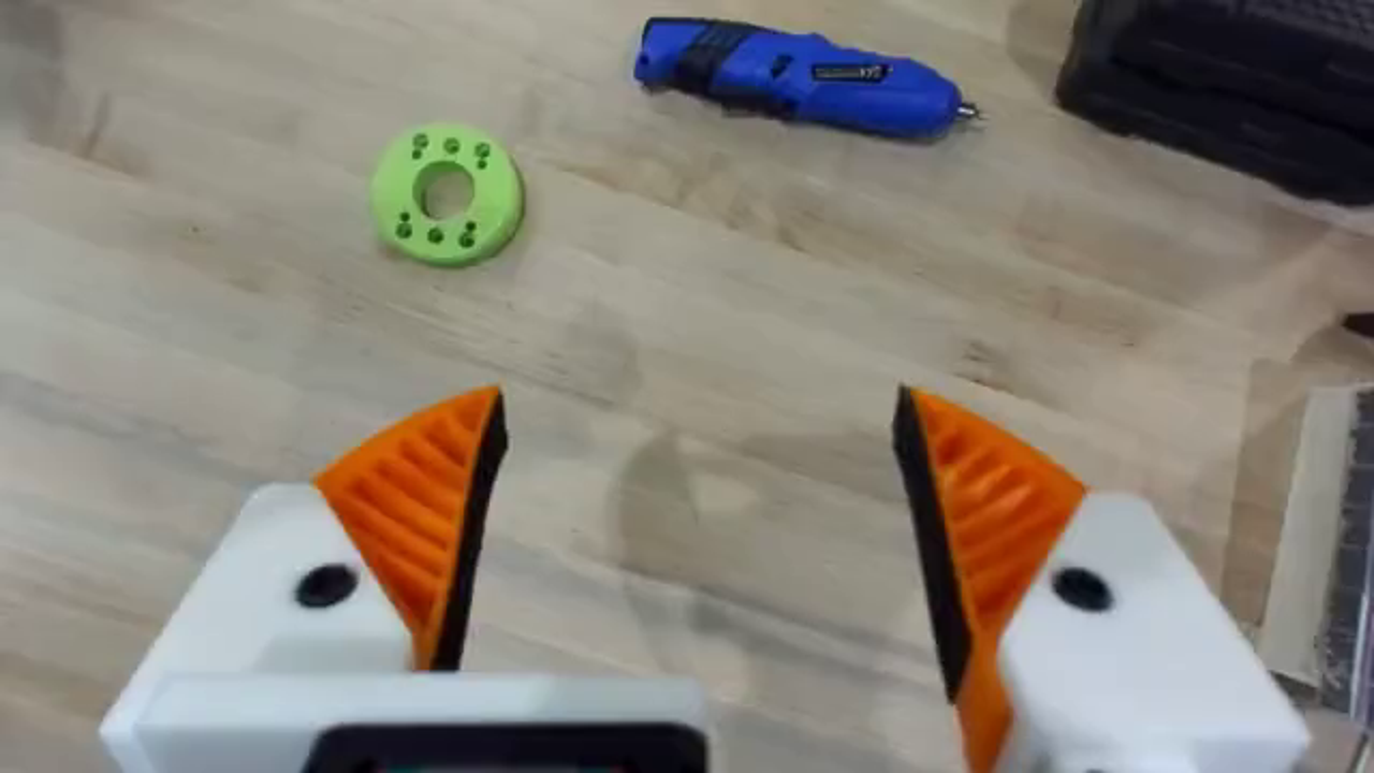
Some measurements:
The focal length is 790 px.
**How far is the blue screwdriver from me, looking through this camera? No need to be exact.**
482 millimeters

**What would you say the width of the green disc is? No need to be exact.**
92 millimeters

**Checking: how far is the green disc from my camera right now? No need to be exact.**
486 millimeters

